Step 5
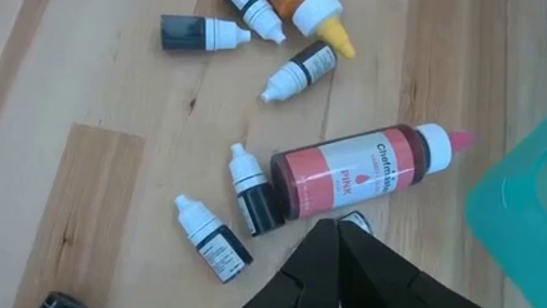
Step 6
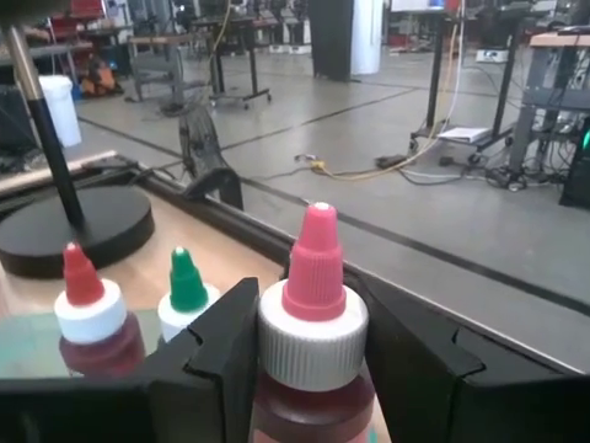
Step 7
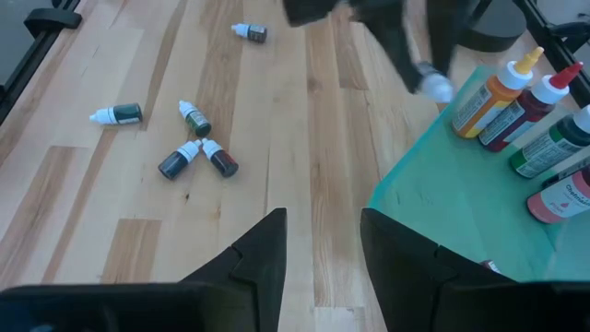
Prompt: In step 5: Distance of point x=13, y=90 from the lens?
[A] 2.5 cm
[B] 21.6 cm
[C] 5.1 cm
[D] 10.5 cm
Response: [B]

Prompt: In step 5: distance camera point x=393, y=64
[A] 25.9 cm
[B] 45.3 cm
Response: [A]

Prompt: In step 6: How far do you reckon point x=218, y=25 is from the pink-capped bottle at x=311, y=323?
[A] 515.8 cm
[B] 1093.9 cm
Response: [A]

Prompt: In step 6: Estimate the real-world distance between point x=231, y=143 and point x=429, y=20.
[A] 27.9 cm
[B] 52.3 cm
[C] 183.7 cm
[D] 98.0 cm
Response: [C]

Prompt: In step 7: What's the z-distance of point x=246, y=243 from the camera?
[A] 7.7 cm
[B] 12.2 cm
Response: [A]

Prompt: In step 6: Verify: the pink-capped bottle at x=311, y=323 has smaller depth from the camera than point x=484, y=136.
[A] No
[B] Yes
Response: [B]

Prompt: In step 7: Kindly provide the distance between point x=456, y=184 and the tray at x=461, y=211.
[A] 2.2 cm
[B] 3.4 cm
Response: [B]

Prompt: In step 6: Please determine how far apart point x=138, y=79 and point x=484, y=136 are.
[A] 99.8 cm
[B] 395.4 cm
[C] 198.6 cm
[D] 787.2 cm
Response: [B]

